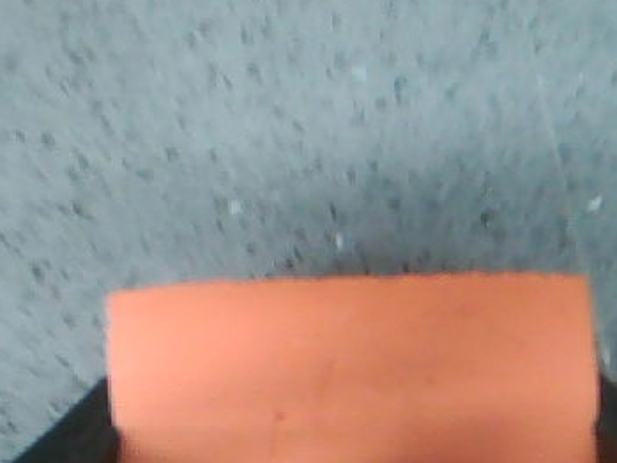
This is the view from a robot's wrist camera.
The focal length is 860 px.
the depth at the spot at <494, 220> in cm? Roughly is fine. Answer in JSON. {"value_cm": 18}
i need the depth for the spot at <405, 258>
Give it in cm. Roughly is fine. Answer in JSON. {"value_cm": 18}
Find the depth of the spot at <446, 68>. Give it in cm. Roughly is fine. Answer in JSON. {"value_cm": 20}
Tell me how far into the scene the spot at <99, 69> sits, measured from the camera. Give it in cm. Roughly is fine. Answer in JSON. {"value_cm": 19}
Tell me the distance from the viewpoint to the spot at <382, 117>. Give it in cm. Roughly is fine. Answer in JSON. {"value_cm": 19}
